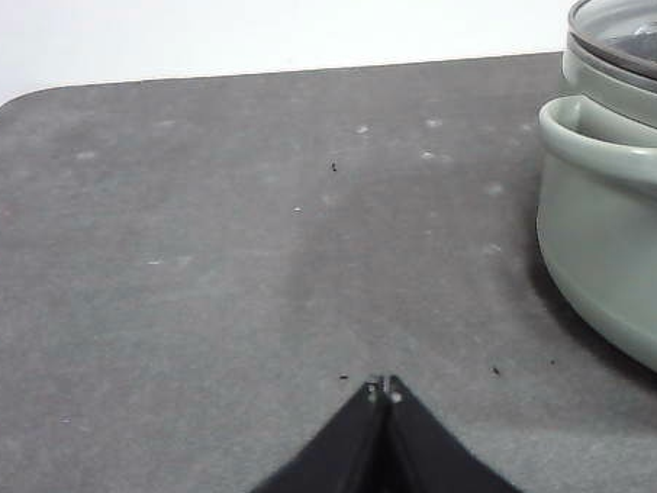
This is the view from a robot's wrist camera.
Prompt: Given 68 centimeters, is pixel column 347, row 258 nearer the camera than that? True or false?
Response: true

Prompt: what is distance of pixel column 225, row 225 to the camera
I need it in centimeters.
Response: 45.3 centimeters

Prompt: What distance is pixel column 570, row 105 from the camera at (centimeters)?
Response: 26.4 centimeters

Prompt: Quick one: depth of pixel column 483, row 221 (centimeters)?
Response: 42.6 centimeters

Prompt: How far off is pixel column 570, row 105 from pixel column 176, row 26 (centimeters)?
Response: 57.5 centimeters

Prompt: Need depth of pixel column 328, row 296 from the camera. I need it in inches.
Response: 14.6 inches

